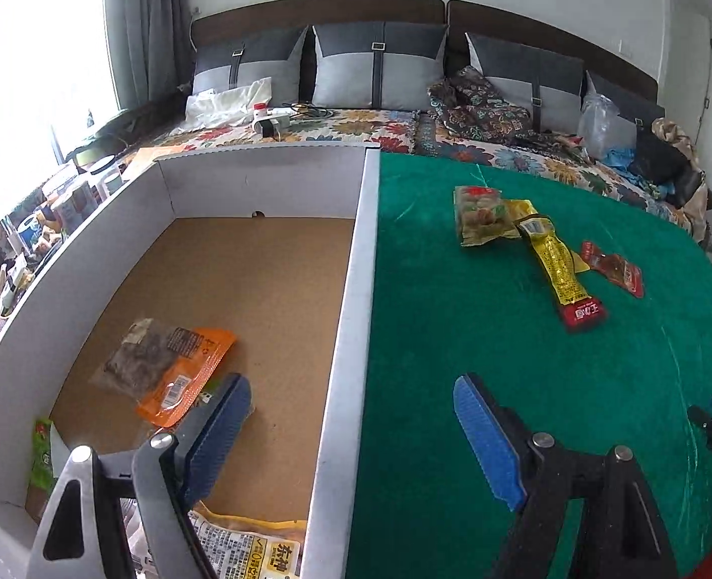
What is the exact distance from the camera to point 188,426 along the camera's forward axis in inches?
2.88

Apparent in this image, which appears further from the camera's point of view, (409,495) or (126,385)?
(126,385)

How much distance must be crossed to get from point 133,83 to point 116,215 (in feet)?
4.793

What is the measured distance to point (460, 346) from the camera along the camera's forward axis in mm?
261

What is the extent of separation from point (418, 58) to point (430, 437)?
130.3cm

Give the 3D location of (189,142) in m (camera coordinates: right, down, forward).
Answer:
(-0.605, -0.539, 0.921)

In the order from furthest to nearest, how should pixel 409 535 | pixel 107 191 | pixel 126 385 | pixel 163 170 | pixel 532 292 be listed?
pixel 107 191
pixel 163 170
pixel 532 292
pixel 126 385
pixel 409 535

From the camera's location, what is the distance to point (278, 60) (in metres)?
1.041

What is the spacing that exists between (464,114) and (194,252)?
0.954 meters

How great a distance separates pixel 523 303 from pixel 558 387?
102 mm

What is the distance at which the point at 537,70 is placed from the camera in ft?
2.958

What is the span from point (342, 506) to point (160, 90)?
6.154 ft

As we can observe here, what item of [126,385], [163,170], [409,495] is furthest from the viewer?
[163,170]

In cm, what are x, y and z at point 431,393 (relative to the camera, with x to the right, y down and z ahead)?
(6.0, 8.1, 23.0)

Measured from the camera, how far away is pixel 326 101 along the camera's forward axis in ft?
3.683

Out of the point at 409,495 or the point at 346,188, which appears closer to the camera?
the point at 409,495

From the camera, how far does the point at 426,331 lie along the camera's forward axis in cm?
27.3

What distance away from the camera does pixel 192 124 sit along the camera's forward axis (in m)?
1.087

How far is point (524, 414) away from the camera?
211 mm

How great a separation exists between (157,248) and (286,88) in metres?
1.104

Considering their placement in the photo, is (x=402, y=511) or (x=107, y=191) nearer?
(x=402, y=511)

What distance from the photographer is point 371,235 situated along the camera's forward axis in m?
0.207

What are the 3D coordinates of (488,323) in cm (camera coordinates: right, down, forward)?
(12.7, 3.2, 27.9)
